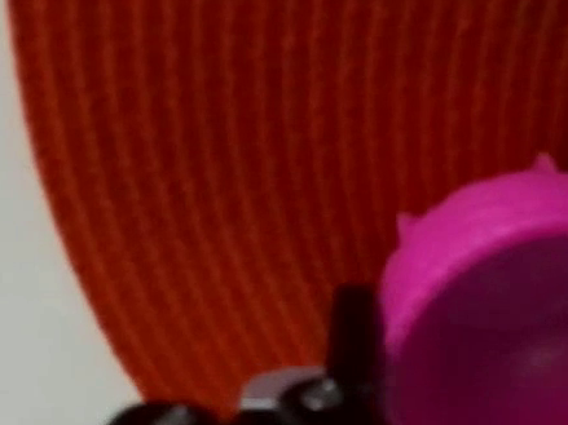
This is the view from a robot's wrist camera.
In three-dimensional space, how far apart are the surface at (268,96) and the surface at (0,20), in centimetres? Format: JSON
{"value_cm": 4.4}

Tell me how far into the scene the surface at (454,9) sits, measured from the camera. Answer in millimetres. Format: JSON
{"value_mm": 153}

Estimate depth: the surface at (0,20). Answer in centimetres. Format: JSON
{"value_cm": 15.6}

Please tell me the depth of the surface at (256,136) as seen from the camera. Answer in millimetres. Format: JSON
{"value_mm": 164}

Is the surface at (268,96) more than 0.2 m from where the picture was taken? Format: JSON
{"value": false}

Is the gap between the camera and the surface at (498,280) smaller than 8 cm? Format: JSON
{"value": false}

